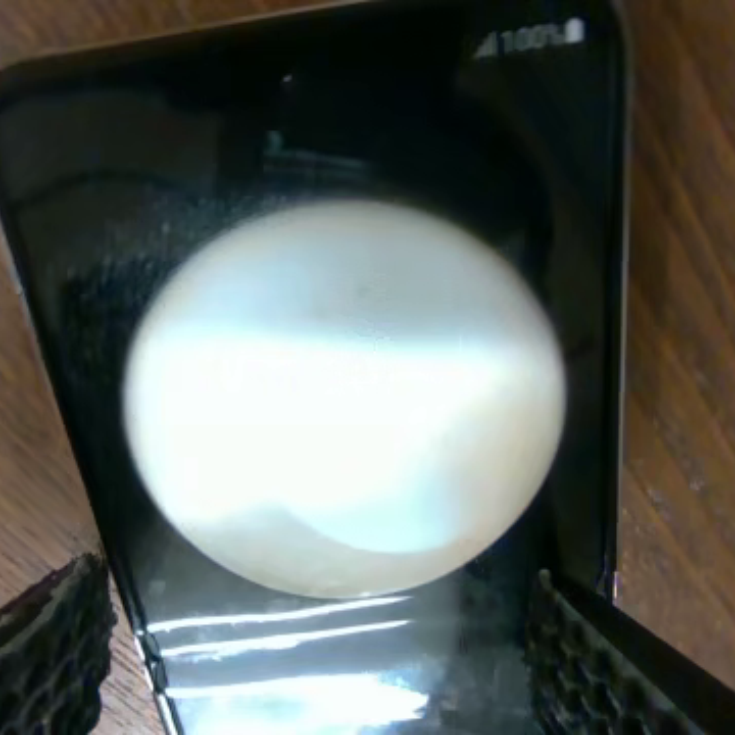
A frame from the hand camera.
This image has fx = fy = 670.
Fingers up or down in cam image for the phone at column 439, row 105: up
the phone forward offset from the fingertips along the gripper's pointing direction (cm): 1
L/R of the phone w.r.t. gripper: right
